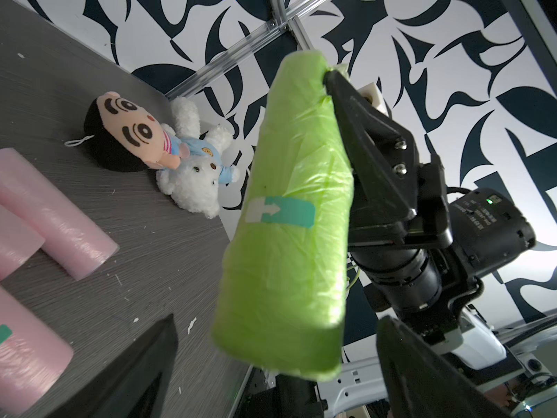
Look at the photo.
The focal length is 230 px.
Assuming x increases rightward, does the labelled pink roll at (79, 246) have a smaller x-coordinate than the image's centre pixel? Yes.
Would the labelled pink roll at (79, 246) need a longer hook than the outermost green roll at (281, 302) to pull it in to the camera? Yes.
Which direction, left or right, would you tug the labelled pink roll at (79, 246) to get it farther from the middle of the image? Left.
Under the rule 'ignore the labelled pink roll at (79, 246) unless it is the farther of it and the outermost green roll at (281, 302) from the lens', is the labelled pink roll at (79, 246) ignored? No.
